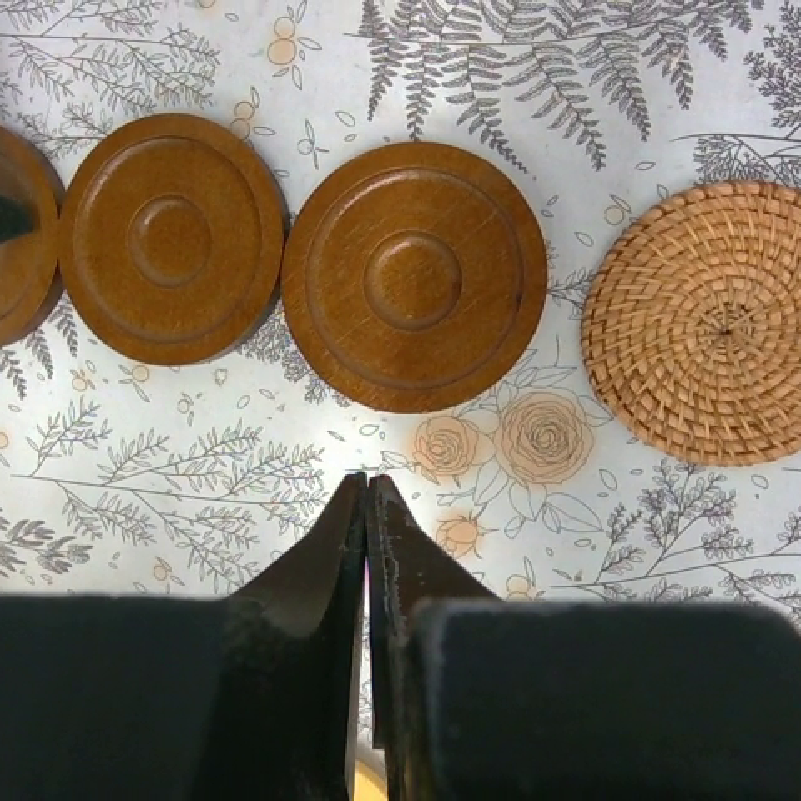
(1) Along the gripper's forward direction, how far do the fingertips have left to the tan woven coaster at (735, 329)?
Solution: 99 mm.
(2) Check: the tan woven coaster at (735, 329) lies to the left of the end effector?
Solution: Nope.
